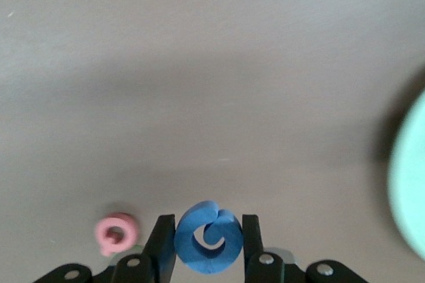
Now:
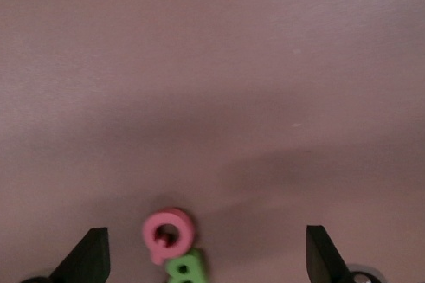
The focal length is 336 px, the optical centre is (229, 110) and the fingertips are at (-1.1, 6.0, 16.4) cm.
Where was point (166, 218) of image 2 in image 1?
[114, 221]
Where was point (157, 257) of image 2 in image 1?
[107, 251]
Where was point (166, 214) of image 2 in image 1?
[113, 218]
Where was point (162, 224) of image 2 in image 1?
[110, 226]
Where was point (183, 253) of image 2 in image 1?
[128, 248]
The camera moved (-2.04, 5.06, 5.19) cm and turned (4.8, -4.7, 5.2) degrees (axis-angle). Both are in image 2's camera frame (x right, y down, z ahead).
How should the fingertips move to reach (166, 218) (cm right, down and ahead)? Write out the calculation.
Same point in image 1: (114, 221)
Lens distortion: small
Without the rotation = (114, 221) rotated by (-4.8, 4.7, -5.2) degrees = (153, 259)
Disparity in y = 259 − 218 = 41 px
Pixels from centre = 259 − 110 = 149 px
Depth = (focal length × move down − pixels from centre × move ahead) / disparity = (336 × 5.06 − 149 × 5.19) / 41 = (1700.16 − 773.31) / 41 = 926.85 / 41 = 22.6 cm
Right of the camera = (x − centre x) × depth / focal length = (166 − 229) × 22.6 / 336 = -4.2 cm
Down from the camera = (y − centre y) × depth / focal length = (218 − 110) × 22.6 / 336 = 7.3 cm
From the fingertips = (right, down, depth) − fingertips = (-4.2, 7.3, 22.6) − (-1.1, 6.0, 16.4) = (-3.1, 1.3, 6.2) cm
Between the fingers? no
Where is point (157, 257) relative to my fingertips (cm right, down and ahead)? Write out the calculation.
Same point in image 1: (107, 251)
Lens distortion: small
Without the rotation = (107, 251) rotated by (-4.8, 4.7, -5.2) degrees = (148, 291)
Disparity in y = 291 − 257 = 34 px
Pixels from centre = 291 − 110 = 181 px
Depth = (focal length × move down − pixels from centre × move ahead) / disparity = (336 × 5.06 − 181 × 5.19) / 34 = (1700.16 − 939.39) / 34 = 760.77 / 34 = 22.4 cm
Right of the camera = (x − centre x) × depth / focal length = (157 − 229) × 22.4 / 336 = -4.8 cm
Down from the camera = (y − centre y) × depth / focal length = (257 − 110) × 22.4 / 336 = 9.8 cm
From the fingertips = (right, down, depth) − fingertips = (-4.8, 9.8, 22.4) − (-1.1, 6.0, 16.4) = (-3.7, 3.8, 6.0) cm
Between the fingers? no
